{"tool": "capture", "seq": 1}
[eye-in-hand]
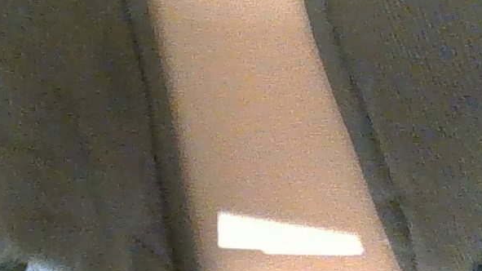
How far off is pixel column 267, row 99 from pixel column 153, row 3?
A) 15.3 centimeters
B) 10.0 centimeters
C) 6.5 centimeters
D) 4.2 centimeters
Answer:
D
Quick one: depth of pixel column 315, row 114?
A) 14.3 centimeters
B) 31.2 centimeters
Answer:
A
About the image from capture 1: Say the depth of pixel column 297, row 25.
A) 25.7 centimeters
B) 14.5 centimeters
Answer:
B
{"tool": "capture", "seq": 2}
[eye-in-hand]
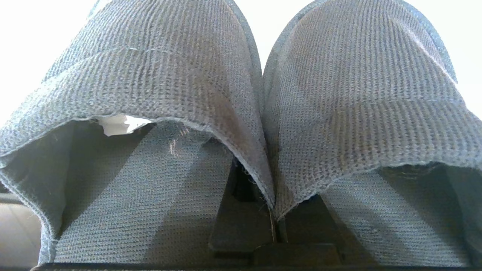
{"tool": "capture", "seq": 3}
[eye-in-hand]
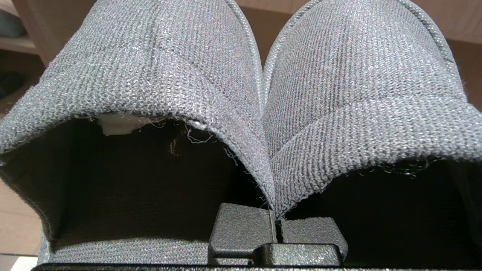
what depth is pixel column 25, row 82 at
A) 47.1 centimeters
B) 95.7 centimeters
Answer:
B
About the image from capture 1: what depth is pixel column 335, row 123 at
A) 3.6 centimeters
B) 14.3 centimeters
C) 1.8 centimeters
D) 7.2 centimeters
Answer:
B
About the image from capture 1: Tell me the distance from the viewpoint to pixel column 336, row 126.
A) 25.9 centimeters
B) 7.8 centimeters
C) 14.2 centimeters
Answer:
C
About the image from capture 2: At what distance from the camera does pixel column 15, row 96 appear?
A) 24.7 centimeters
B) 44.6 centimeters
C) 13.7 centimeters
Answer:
B
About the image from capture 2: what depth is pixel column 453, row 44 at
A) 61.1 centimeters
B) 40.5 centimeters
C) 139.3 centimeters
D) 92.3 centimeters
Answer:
B
